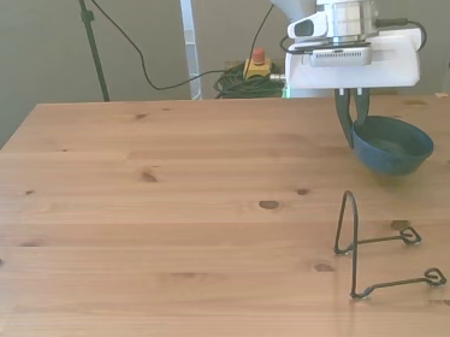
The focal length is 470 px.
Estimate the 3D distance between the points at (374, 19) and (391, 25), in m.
0.026
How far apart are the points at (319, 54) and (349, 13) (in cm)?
8.3
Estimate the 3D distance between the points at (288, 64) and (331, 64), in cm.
6.7
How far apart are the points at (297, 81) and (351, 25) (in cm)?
12.5
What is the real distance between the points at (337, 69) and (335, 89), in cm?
3.4
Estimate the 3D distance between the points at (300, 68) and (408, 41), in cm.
16.2
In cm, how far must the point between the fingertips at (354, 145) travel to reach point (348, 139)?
1.9
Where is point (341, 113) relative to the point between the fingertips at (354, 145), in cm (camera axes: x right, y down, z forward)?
-2.5, -4.9, -1.8
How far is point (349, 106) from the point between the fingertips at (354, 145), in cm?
6.7
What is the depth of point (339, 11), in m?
0.652
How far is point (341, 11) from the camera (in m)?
0.652
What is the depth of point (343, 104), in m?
0.723
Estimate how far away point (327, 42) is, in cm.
70.5
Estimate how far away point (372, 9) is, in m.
0.658
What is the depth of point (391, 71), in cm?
67.3
